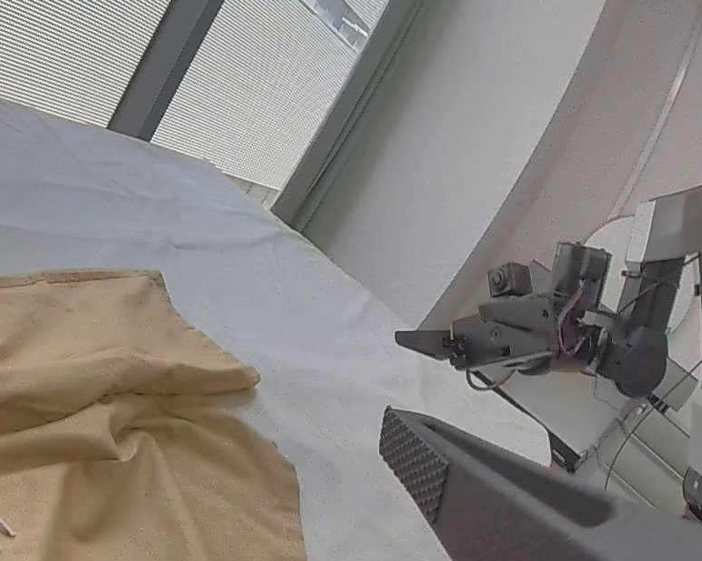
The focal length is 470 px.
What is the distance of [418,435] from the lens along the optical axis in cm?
9.8

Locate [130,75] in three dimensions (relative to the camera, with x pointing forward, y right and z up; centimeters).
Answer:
(135.8, -70.6, 69.2)

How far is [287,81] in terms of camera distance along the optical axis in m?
1.92

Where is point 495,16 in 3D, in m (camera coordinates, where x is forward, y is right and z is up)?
(2.103, 0.758, 1.173)

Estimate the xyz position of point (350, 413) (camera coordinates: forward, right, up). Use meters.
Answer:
(0.706, 0.005, -0.190)

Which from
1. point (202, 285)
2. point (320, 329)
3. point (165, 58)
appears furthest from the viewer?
point (165, 58)

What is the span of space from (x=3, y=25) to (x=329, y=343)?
114.7cm

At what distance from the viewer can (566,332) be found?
457 millimetres

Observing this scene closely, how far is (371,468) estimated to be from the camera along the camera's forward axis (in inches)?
24.29

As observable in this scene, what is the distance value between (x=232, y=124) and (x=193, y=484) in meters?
1.64

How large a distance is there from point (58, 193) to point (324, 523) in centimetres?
63.6

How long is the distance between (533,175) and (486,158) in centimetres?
33.7

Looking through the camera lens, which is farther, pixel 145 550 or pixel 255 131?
pixel 255 131

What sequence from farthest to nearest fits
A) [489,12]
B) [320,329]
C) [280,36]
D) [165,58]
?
[489,12]
[280,36]
[165,58]
[320,329]

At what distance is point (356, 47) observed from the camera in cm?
219.5

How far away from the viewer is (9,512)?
222mm

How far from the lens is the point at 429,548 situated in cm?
55.2

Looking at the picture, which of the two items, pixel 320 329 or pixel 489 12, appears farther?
pixel 489 12

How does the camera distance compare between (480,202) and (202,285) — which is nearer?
(202,285)

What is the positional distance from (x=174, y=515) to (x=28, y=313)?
23.1cm

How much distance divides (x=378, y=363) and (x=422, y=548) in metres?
0.44

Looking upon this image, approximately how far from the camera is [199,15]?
130.8 centimetres

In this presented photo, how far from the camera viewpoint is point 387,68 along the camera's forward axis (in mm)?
2191
